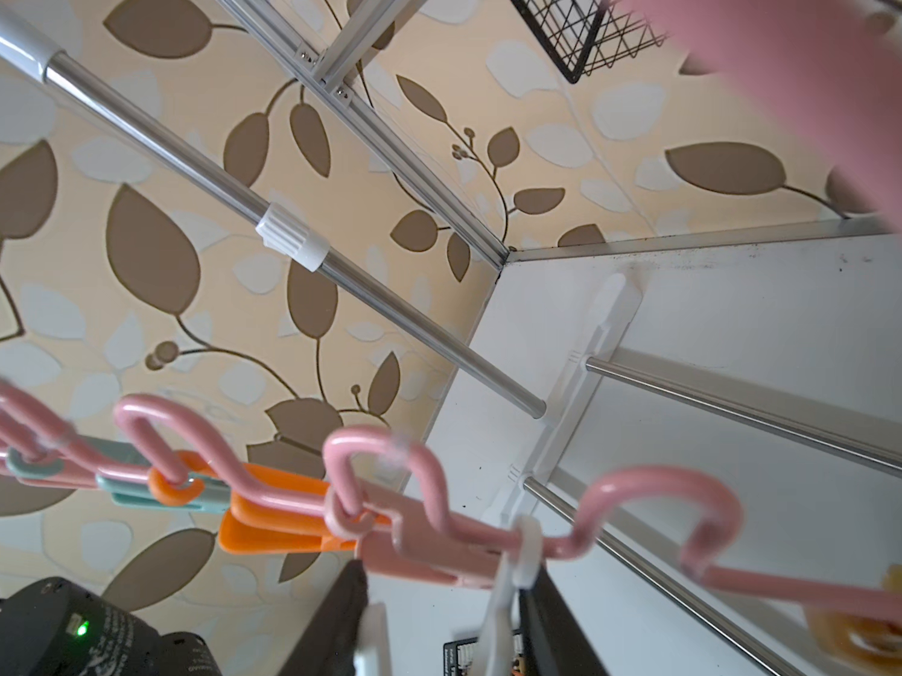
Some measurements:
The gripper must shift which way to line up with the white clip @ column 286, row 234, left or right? Left
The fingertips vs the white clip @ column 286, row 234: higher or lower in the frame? Lower
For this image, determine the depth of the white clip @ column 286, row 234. 0.297 m
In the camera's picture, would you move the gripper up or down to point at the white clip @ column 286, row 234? Up
